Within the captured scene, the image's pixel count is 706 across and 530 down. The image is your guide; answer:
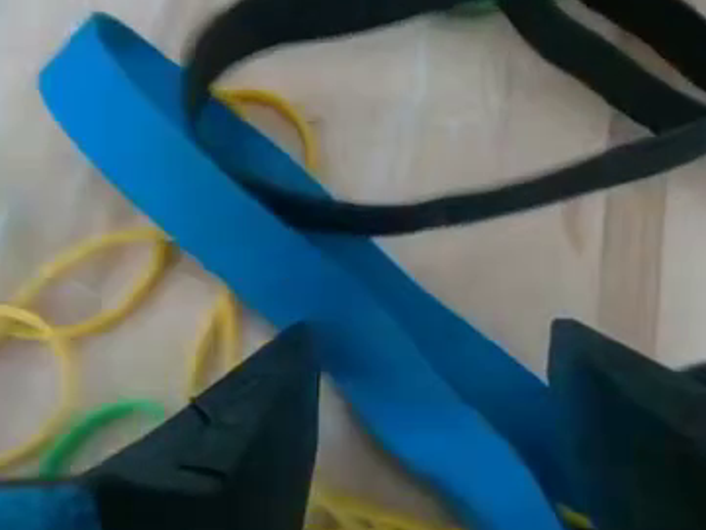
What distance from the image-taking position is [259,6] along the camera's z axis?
0.399 ft

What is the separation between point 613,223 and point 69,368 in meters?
0.112

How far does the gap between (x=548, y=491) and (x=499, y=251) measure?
0.048 metres

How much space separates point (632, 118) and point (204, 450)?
122 millimetres

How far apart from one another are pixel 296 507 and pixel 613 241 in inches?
3.42

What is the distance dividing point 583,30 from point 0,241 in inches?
5.10

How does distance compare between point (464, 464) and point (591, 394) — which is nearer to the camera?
point (591, 394)

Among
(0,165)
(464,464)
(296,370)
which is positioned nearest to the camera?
(296,370)

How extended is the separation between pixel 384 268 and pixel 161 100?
5.0 centimetres

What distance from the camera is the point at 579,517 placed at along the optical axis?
0.364ft

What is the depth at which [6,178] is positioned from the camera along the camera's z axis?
0.129 metres

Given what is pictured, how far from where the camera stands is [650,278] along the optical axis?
0.432ft

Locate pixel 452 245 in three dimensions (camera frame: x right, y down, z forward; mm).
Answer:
(21, -4, 131)

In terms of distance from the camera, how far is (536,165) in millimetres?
139

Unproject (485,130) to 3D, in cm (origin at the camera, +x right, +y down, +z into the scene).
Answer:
(3.0, -3.0, 14.1)

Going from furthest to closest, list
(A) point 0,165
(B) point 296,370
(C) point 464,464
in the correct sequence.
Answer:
(A) point 0,165, (C) point 464,464, (B) point 296,370

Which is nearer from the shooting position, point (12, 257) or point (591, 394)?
point (591, 394)

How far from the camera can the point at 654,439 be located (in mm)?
72

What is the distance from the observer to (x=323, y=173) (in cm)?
13.4

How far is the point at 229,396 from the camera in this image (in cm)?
7.7

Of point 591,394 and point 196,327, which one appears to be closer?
point 591,394

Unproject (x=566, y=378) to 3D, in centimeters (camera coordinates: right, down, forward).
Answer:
(3.2, 1.7, 9.6)

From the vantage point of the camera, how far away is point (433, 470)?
11.0 centimetres
